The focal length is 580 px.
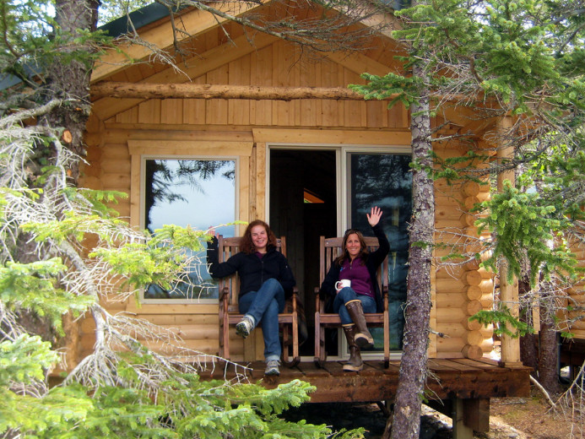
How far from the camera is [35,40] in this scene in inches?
128

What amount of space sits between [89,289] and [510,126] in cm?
349

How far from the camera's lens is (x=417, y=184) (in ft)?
12.3

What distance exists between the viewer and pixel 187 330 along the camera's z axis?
195 inches

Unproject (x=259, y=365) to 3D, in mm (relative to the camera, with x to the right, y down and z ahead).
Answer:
(-256, 1142, 4526)

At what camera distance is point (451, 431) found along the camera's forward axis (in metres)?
5.33

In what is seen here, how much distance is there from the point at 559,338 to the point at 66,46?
681cm

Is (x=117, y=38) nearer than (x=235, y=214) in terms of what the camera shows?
Yes

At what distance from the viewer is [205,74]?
5238mm

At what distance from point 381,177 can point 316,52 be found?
127 cm

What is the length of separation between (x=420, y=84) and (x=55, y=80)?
226 centimetres

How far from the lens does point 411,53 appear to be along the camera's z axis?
150 inches

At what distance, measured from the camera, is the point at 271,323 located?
4.19 metres

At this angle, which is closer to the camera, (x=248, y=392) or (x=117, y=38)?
(x=248, y=392)

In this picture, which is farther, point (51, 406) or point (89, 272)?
point (89, 272)

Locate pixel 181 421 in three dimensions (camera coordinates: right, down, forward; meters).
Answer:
(-0.46, 0.84, 2.42)

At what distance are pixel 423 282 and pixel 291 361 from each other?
4.39ft

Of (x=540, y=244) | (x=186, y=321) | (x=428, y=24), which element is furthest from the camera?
(x=186, y=321)

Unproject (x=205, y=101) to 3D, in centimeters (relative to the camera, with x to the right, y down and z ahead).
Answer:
(-78, -105, 521)

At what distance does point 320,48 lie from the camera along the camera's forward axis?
16.1 feet

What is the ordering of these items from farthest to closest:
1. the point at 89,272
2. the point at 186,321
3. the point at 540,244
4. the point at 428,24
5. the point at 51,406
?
the point at 186,321 → the point at 428,24 → the point at 540,244 → the point at 89,272 → the point at 51,406

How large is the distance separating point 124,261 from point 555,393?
5.97 meters

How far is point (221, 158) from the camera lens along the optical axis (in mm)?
5202
